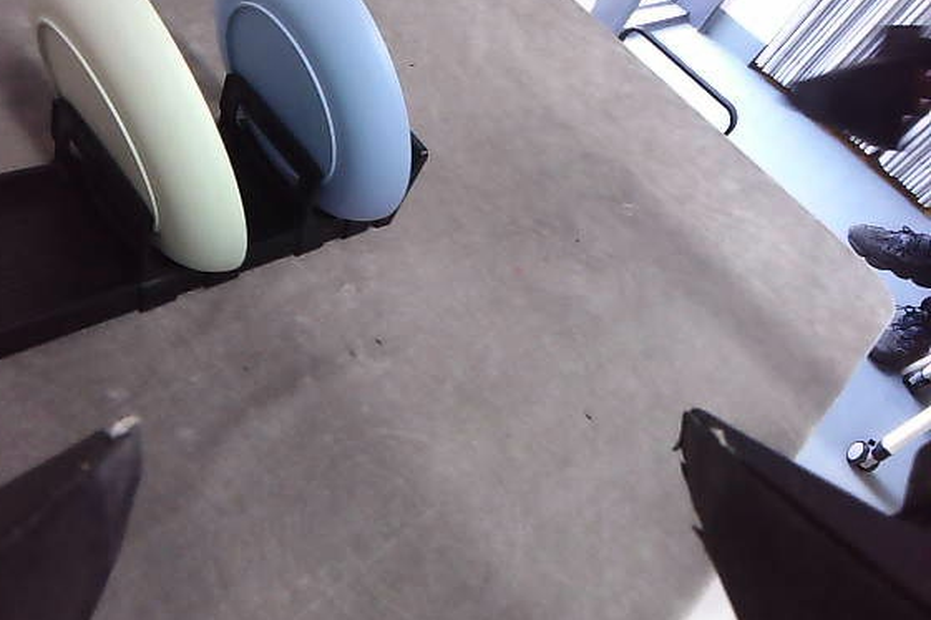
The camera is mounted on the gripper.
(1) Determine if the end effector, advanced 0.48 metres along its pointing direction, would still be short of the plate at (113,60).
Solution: No.
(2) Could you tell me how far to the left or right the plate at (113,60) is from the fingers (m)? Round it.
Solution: 0.13 metres left.
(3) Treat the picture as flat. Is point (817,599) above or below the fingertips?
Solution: Below.
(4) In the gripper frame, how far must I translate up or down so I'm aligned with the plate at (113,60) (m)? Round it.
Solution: 0.04 metres up.
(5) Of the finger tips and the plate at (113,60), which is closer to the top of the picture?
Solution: The plate at (113,60).
